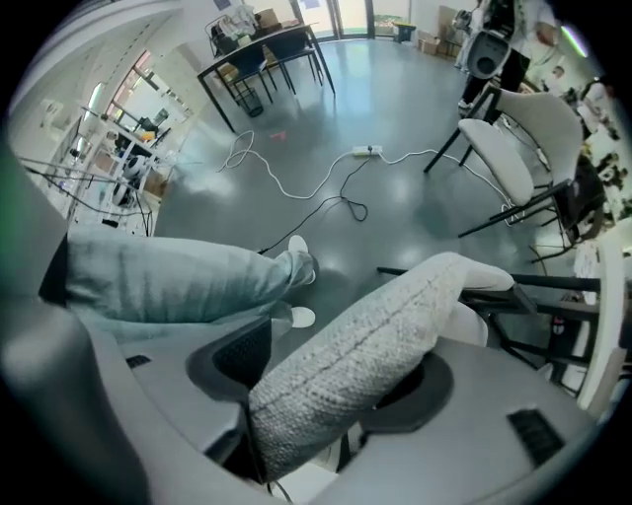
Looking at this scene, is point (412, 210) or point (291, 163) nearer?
point (412, 210)

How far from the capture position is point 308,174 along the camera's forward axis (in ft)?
3.074

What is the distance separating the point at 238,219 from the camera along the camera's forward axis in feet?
3.317

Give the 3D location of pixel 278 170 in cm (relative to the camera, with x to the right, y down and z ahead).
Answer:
(-27.2, -58.3, 100.0)

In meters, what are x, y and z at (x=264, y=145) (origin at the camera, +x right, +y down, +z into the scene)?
(-0.444, -0.891, 1.086)

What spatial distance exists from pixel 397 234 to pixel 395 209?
0.146m

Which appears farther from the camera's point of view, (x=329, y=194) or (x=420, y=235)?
(x=329, y=194)

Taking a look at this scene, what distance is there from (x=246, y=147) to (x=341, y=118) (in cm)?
86.2

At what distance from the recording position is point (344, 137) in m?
0.925

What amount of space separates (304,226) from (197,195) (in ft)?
4.031

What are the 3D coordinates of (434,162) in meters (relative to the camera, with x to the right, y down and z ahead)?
(0.697, -0.519, 0.672)

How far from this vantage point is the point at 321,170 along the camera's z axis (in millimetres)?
921

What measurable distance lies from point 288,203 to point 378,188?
563 mm

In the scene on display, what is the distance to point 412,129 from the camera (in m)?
0.821

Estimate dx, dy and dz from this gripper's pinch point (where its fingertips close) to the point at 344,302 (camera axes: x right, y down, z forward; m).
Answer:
(0.153, 0.224, 0.644)

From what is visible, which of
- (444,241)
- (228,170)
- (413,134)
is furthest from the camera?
(228,170)

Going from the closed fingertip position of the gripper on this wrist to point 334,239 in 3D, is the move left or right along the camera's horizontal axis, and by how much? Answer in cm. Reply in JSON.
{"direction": "right", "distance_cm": 10.8}

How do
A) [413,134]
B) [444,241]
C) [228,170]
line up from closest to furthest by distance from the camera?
[444,241], [413,134], [228,170]

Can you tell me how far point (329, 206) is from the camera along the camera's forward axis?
863 mm

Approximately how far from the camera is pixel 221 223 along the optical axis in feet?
3.441

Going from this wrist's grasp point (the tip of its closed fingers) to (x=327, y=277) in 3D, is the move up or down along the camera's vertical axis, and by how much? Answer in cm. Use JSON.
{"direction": "down", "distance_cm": 9.9}

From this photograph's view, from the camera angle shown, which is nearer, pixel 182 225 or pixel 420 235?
pixel 420 235

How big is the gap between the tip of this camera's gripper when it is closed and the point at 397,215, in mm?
839

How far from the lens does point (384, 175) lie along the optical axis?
81.8 cm

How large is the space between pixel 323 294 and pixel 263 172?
98.1cm

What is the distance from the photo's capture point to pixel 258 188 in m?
1.015

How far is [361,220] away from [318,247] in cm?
28.6
